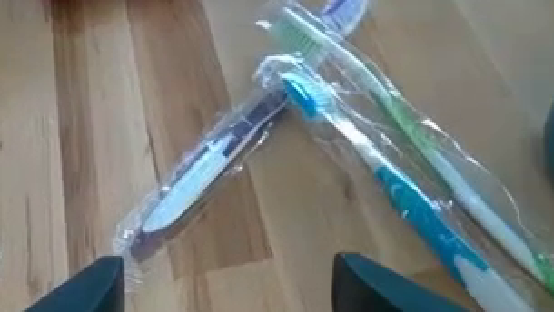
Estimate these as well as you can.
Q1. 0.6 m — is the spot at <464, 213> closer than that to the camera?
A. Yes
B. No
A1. A

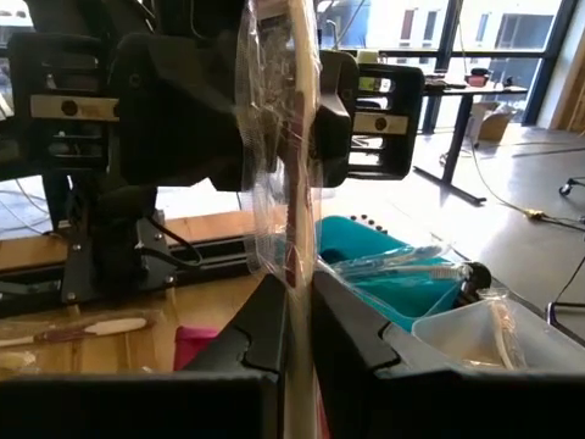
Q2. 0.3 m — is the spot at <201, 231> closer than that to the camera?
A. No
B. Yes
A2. A

